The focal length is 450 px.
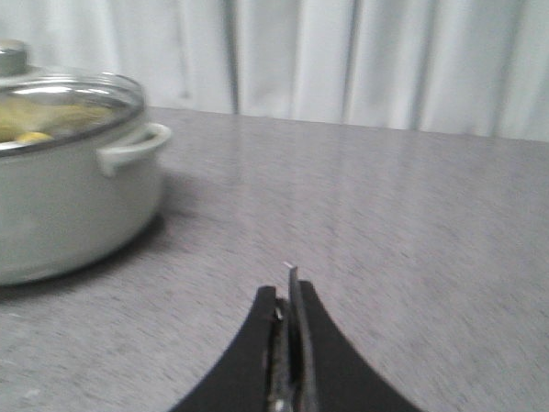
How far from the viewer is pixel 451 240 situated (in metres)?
0.475

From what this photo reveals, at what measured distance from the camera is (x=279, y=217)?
1.679 feet

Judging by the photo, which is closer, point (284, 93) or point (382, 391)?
point (382, 391)

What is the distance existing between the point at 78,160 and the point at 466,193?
44.3 centimetres

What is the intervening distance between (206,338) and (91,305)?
0.358 ft

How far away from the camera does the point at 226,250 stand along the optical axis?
461 mm

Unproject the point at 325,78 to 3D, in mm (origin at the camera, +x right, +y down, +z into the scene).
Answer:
(84, -211, 741)

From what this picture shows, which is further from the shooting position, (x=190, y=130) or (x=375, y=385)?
(x=190, y=130)

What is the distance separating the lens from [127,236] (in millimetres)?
436

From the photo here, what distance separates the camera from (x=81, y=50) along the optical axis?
0.831 meters

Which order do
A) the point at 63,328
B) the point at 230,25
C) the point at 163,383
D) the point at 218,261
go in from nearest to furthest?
the point at 163,383, the point at 63,328, the point at 218,261, the point at 230,25

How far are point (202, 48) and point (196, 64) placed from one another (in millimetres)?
32

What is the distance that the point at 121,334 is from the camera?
0.364 m

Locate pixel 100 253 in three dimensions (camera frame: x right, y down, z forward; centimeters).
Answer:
(-15.9, 4.3, 41.7)

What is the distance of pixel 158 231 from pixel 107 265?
0.068m

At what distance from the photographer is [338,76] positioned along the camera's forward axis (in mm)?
734

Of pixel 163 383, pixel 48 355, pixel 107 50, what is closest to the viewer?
pixel 163 383

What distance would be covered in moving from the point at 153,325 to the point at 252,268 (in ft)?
0.347

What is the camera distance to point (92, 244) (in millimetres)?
404

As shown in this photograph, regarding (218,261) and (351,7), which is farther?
(351,7)

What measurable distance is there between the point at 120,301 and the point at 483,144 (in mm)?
571

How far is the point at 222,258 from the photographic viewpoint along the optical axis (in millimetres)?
449

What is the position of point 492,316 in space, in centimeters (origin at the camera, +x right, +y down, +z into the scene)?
(18.3, 9.2, 38.3)
